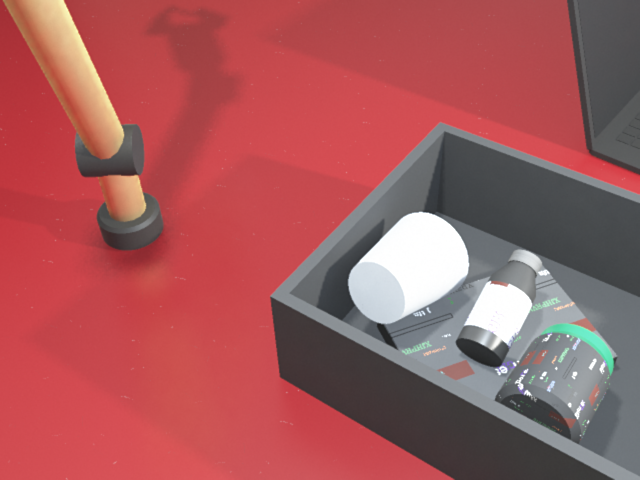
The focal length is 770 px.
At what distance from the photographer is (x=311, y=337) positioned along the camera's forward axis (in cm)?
66.5

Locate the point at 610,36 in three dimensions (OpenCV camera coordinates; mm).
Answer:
(357, -250, 947)

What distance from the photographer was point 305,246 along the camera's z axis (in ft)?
2.871

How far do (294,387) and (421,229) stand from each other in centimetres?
19.4

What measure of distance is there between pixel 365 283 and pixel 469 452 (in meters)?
0.175

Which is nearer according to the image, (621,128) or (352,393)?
(352,393)

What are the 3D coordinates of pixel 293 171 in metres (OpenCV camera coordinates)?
(-0.033, -0.086, 0.971)

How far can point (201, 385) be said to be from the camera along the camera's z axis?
2.444 ft

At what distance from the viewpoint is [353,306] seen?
80.4 cm

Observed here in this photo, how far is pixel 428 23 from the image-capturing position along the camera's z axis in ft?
4.004

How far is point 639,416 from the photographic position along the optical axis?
2.299 feet

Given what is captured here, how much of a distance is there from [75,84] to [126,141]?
0.116m

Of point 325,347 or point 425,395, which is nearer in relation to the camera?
point 425,395

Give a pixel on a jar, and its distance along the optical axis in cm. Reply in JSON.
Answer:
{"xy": [560, 380], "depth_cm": 61.2}

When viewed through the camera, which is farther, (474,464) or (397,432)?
(397,432)

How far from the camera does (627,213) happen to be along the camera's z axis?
74.7 centimetres

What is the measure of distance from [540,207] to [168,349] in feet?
1.351

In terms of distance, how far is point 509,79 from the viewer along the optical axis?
1101 mm
